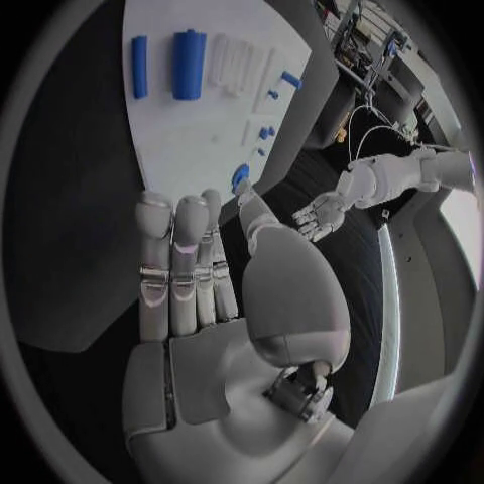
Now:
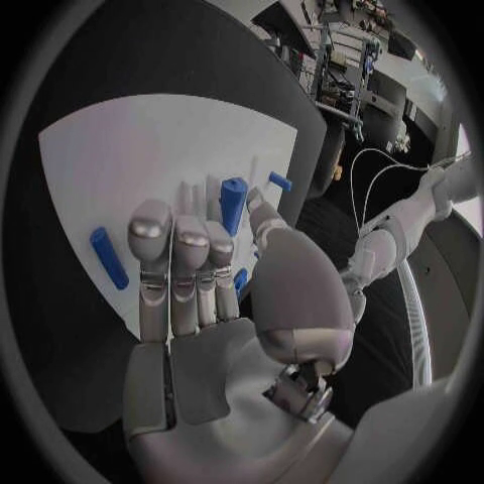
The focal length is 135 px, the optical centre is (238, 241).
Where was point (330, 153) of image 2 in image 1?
[337, 109]
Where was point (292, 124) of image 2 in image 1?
[309, 45]
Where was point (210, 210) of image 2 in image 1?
[234, 67]
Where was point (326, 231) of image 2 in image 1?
[320, 187]
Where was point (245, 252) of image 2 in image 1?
[250, 141]
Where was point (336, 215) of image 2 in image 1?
[332, 177]
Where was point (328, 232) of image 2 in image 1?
[321, 189]
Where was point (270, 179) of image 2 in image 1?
[283, 77]
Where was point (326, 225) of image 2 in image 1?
[321, 182]
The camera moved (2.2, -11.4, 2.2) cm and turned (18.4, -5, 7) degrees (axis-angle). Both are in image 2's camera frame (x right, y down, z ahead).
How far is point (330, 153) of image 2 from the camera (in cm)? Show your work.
In image 1: (337, 109)
Lens distortion: too large to triangulate
Depth ≈ 107.3 cm
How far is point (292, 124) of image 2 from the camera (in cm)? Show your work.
In image 1: (309, 45)
Lens distortion: too large to triangulate
Depth ≈ 22.9 cm
